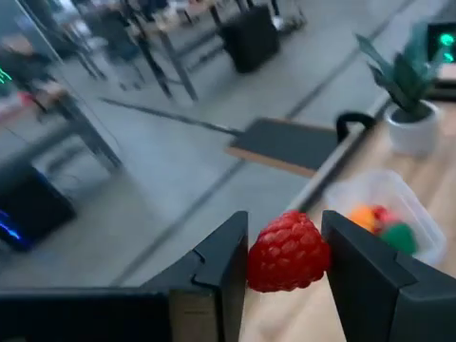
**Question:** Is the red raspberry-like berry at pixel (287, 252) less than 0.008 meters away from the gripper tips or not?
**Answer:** Nope.

